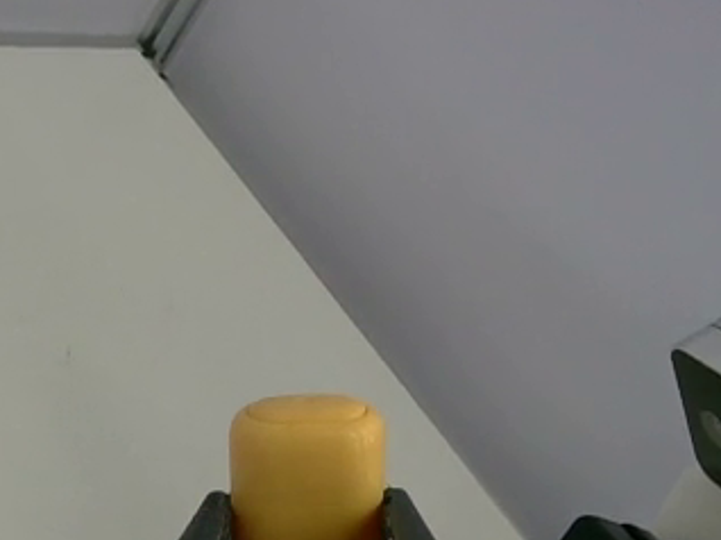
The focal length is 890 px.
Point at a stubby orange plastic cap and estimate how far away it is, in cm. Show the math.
Position in the image: (307, 454)
Opposite edges: (234, 522), (382, 522)
Size in pixels = 382 - 234 = 148 px
Physical size ≈ 2.2 cm
Distance from the camera = focal length * physical size / size in pixels = 890 * 2.2 / 148 = 13.2 cm
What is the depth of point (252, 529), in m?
0.134
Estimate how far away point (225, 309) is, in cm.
70.5
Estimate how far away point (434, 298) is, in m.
0.825
